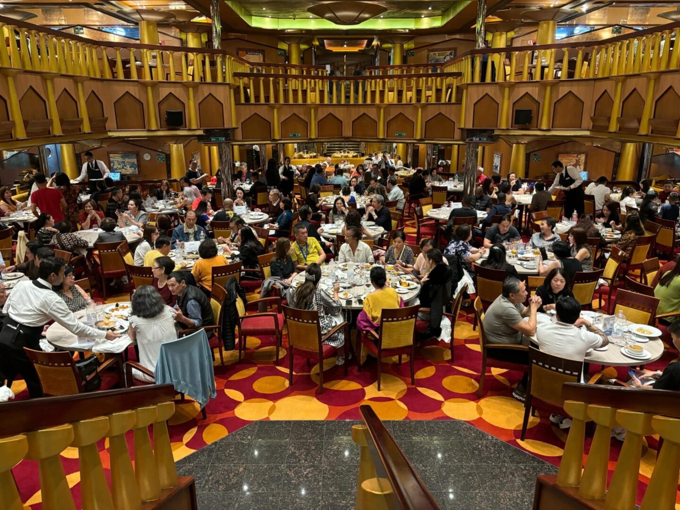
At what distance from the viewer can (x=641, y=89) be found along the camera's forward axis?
9.20m

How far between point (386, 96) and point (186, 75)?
566cm

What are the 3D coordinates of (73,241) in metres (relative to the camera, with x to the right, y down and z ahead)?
(-3.94, -0.20, 7.29)

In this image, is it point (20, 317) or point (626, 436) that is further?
point (20, 317)

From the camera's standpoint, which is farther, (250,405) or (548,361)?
(250,405)

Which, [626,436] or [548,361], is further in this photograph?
[548,361]

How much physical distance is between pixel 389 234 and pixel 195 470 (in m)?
5.20

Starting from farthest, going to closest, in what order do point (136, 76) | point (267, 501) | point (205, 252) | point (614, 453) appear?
point (136, 76) → point (205, 252) → point (614, 453) → point (267, 501)

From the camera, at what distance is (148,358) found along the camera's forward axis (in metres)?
4.32

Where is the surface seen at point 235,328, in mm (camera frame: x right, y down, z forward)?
(-1201, 843, 5656)

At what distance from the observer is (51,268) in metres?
4.36

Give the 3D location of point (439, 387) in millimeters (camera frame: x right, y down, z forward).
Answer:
(1043, 1383, 5141)

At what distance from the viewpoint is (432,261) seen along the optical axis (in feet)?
18.2

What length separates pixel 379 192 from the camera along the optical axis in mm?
10289

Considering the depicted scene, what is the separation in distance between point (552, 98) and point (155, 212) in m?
9.23

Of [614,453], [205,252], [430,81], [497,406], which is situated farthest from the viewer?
[430,81]

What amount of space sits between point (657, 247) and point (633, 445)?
25.2 feet

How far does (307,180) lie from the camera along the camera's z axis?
13.0 meters

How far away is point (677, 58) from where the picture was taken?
316 inches

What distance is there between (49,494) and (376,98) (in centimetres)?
1398

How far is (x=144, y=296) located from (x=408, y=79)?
11.7m

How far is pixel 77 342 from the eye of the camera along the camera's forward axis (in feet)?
14.5

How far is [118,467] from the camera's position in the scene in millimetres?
2057
